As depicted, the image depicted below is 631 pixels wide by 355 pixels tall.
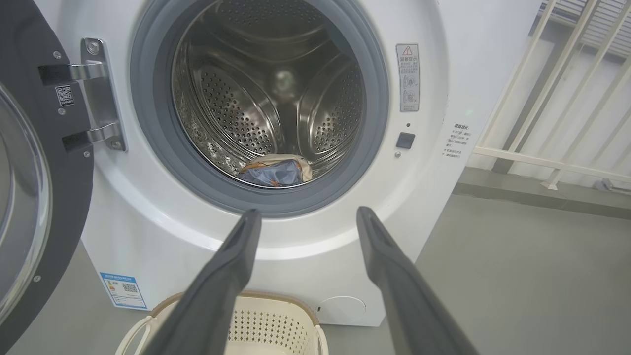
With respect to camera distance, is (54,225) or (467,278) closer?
(54,225)

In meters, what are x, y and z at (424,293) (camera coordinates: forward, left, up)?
(0.062, -0.028, -0.031)

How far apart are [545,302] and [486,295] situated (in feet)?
0.621

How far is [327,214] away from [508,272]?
725 mm

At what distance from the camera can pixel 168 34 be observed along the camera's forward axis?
0.888 feet

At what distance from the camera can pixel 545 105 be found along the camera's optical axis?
1.087 m

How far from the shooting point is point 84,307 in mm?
489

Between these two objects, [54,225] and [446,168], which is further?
[446,168]

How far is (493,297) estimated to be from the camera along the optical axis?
2.130 feet

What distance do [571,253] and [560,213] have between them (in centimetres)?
35.0

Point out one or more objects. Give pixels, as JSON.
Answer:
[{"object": "door", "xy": [30, 197]}]

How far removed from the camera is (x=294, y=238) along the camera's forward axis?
415 mm

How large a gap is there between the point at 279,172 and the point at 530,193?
1.329 metres

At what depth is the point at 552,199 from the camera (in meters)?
1.163

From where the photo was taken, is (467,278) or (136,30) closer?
(136,30)

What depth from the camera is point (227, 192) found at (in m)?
0.387

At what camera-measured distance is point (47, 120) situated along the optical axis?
218mm

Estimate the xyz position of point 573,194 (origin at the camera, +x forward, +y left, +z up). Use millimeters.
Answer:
(1212, -1367, -113)
